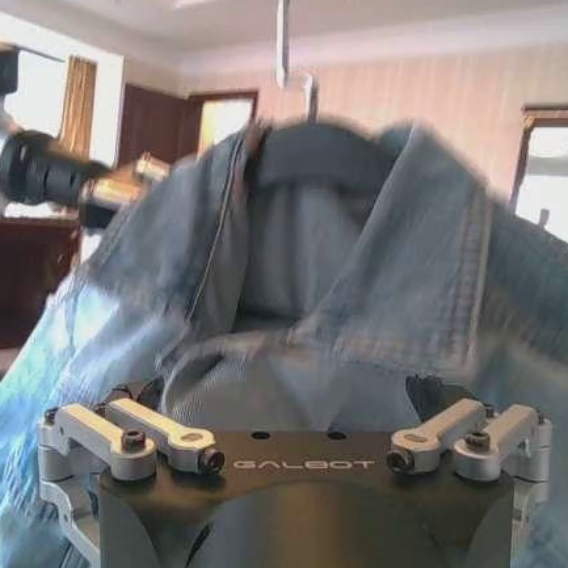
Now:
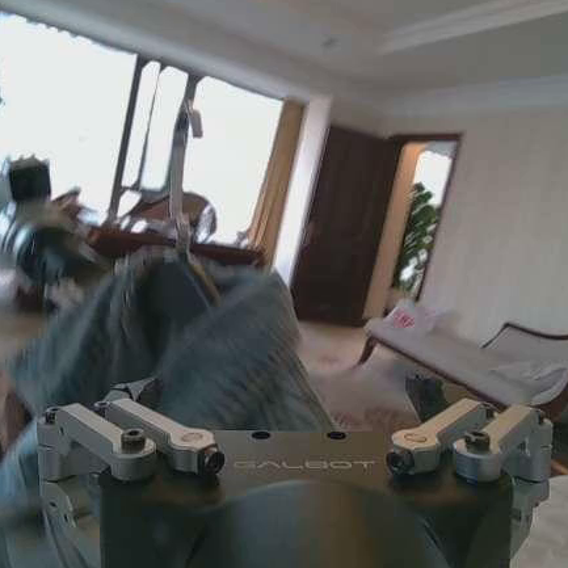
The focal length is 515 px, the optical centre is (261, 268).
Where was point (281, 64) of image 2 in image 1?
[64, 18]
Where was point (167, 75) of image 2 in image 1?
out of view
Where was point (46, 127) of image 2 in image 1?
out of view
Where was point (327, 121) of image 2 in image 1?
[121, 81]
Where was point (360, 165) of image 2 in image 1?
[162, 127]
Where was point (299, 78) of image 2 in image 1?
[84, 35]
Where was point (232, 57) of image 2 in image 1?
[5, 7]
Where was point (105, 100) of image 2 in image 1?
out of view
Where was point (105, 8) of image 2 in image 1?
out of view
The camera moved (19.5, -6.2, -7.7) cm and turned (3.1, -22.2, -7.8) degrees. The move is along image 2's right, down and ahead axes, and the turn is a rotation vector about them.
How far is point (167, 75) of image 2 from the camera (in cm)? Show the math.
Same point in image 1: out of view, so can't triangulate
Depth by eye ≈ 515.7 cm
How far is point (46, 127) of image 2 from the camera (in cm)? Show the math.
Same point in image 1: out of view, so can't triangulate
Depth by eye ≈ 476.7 cm
